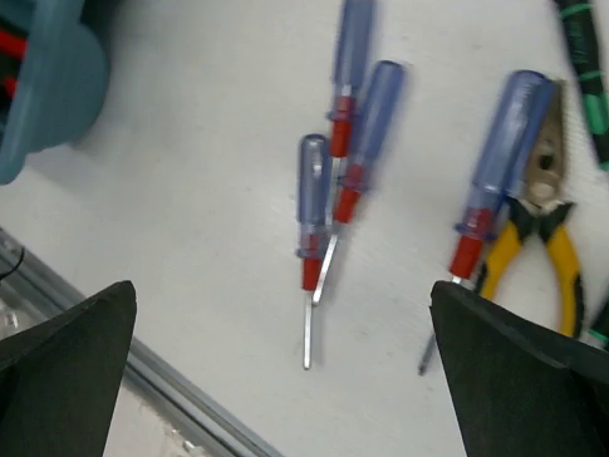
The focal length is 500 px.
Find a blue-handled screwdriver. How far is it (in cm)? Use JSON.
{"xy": [383, 96], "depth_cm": 29.7}
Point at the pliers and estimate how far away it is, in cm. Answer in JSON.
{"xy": [539, 211], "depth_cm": 26.9}
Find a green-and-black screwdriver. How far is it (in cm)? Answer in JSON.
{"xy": [575, 10], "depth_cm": 25.1}
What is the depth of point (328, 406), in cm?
34.1
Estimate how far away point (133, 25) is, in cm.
39.6
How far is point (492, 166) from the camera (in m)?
0.270
